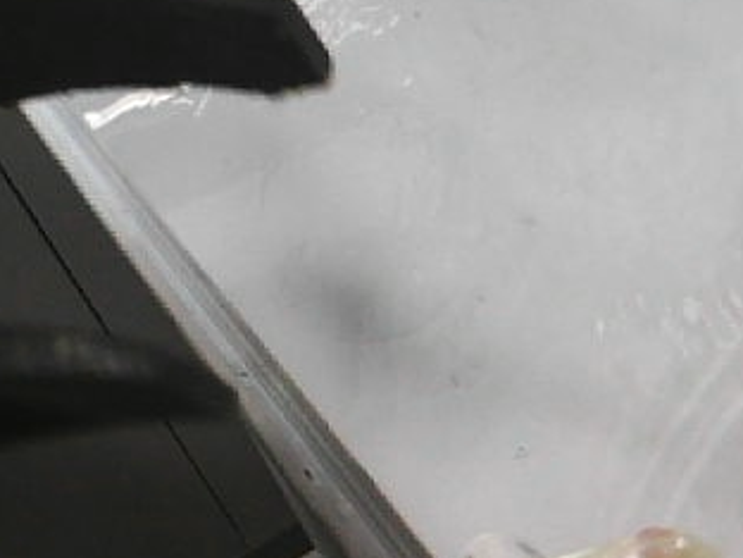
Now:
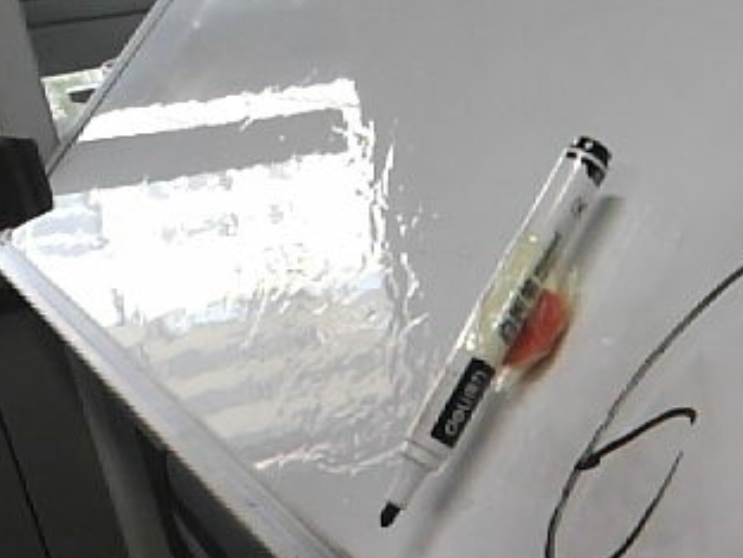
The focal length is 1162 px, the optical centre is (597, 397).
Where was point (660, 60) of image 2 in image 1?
out of view
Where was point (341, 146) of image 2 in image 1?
out of view
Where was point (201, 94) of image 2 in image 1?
out of view
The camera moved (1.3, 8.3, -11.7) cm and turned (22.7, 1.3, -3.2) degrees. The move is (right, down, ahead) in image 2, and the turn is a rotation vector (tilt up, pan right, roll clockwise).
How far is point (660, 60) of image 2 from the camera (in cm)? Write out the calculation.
Same point in image 1: out of view, so can't triangulate
Estimated depth ≈ 41.2 cm
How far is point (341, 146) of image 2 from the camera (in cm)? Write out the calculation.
Same point in image 1: out of view, so can't triangulate
Estimated depth ≈ 56.2 cm
